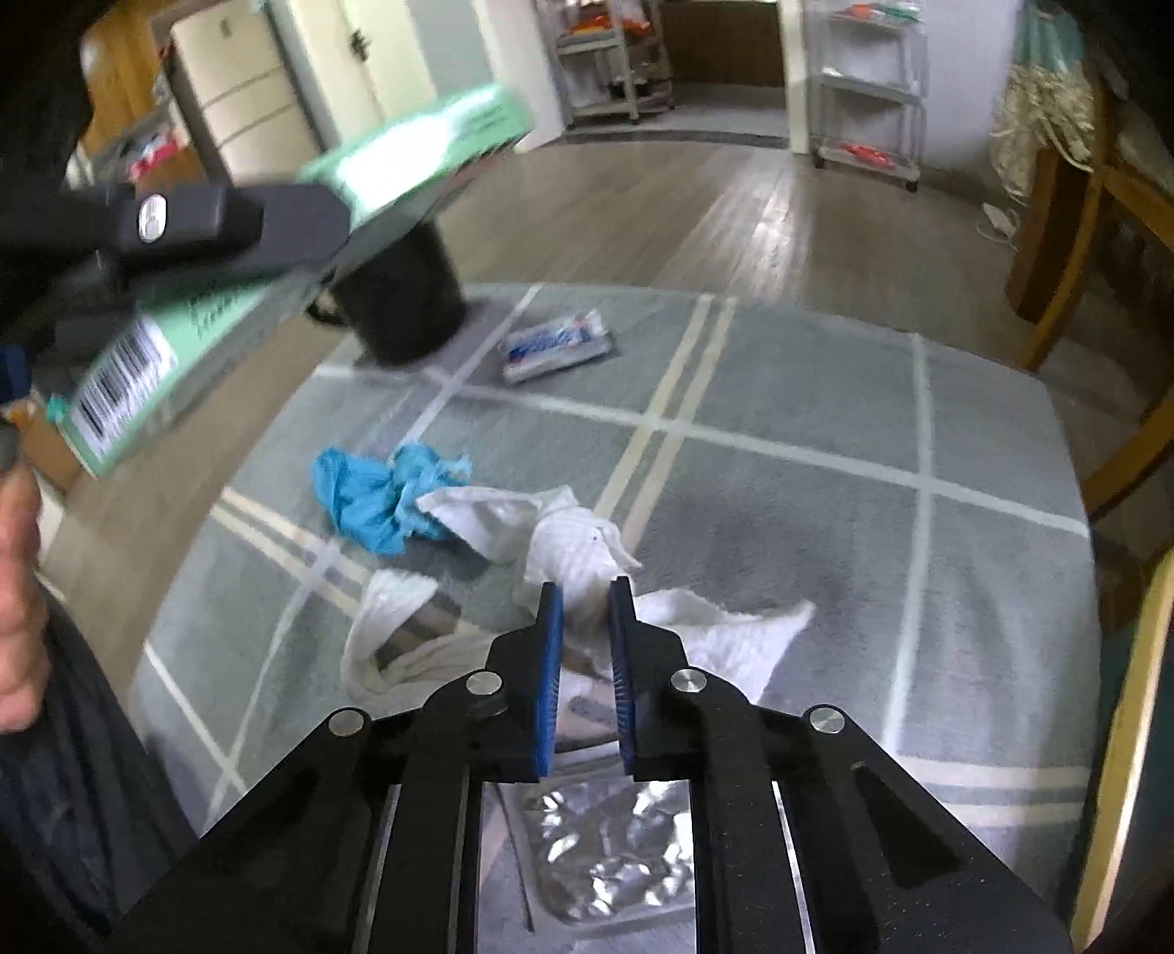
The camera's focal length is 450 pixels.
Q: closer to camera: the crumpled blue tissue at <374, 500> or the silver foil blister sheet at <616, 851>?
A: the silver foil blister sheet
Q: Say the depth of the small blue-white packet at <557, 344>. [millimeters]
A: approx. 232 millimeters
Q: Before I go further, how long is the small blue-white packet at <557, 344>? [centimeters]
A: approx. 5.8 centimeters
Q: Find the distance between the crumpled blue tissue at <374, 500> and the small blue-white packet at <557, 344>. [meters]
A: approx. 0.124 meters
